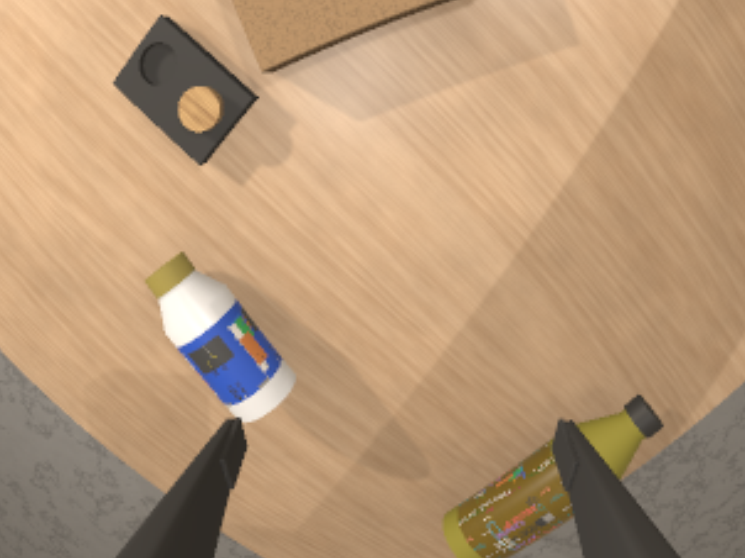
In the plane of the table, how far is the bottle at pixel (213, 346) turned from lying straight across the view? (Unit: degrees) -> 57
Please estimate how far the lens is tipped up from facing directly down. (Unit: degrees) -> 23
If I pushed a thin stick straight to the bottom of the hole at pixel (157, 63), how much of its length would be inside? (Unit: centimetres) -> 0.5
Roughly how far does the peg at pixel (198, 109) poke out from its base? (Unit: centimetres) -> 0.7
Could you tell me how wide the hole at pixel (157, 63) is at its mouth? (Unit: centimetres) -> 2.5
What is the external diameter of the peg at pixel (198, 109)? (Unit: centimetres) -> 2.5
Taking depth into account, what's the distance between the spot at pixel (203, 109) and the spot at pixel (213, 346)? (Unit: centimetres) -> 13.2
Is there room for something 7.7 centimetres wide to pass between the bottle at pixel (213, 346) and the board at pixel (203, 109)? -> No
